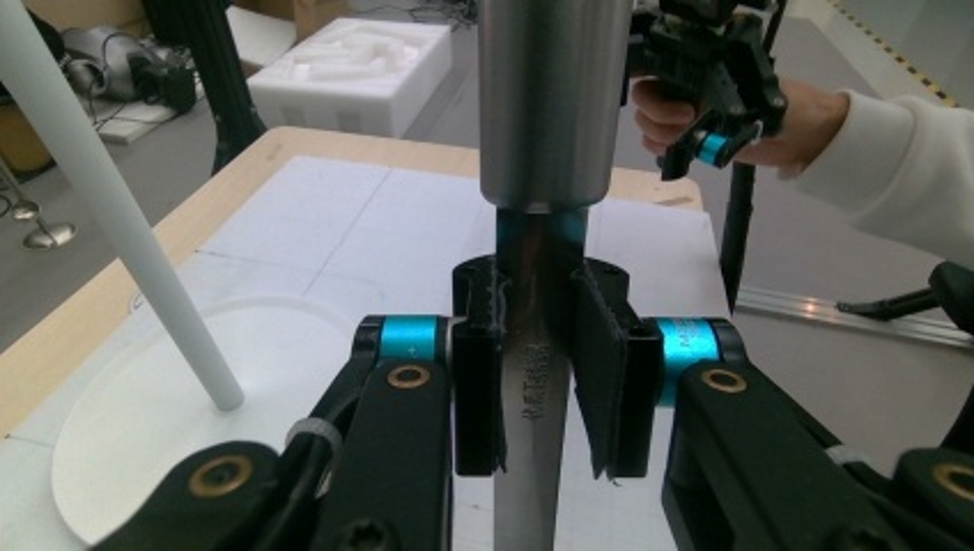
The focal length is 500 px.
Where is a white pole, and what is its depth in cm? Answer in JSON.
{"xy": [113, 207], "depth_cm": 23.3}
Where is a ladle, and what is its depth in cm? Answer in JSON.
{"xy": [534, 379], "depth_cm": 10.0}
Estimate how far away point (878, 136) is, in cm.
32.9
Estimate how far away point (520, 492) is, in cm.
12.3
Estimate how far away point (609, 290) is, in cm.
8.7
